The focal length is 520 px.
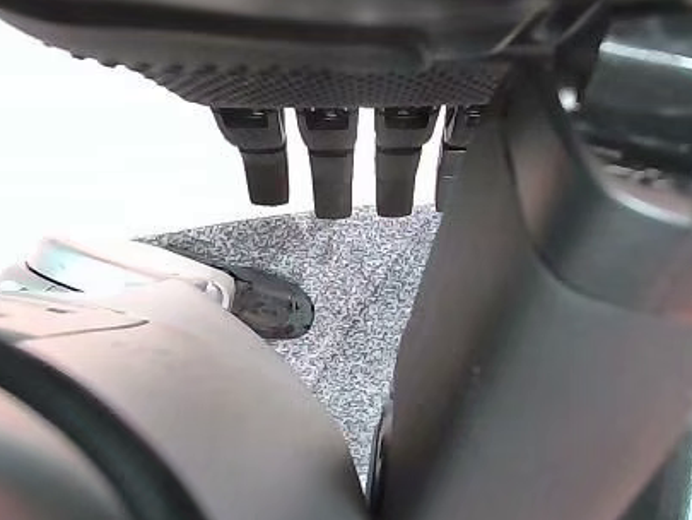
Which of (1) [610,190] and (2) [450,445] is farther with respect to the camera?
(2) [450,445]

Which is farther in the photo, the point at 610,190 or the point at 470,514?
the point at 470,514

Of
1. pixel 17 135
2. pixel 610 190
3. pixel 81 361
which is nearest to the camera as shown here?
pixel 610 190

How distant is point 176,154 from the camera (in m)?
0.61

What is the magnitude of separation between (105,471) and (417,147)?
11.7cm

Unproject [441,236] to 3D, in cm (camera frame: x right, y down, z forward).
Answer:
(1.6, -0.4, 8.4)

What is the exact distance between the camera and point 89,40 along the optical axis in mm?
64

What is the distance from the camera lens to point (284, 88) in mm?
82

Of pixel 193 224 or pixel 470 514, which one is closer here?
pixel 470 514

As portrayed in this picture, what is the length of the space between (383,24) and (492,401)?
0.168 ft

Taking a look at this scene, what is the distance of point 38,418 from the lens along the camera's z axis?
7.1 centimetres

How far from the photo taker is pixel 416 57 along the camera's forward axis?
0.06m

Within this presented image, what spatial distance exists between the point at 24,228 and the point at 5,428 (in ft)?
1.99

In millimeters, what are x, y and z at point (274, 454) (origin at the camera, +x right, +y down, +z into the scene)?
(-11, 31, 86)

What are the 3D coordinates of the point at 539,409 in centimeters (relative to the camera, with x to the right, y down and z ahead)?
(2.6, 2.0, 7.0)

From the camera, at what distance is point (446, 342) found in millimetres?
79

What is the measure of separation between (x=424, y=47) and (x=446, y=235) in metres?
0.03

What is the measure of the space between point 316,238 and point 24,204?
0.32 m

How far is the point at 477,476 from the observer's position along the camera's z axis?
3.19 inches

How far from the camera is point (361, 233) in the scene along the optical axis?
2.094ft

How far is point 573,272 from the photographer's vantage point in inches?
2.31

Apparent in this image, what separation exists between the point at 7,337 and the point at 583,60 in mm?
79

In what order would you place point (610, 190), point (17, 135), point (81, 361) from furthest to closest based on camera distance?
point (17, 135) > point (81, 361) > point (610, 190)
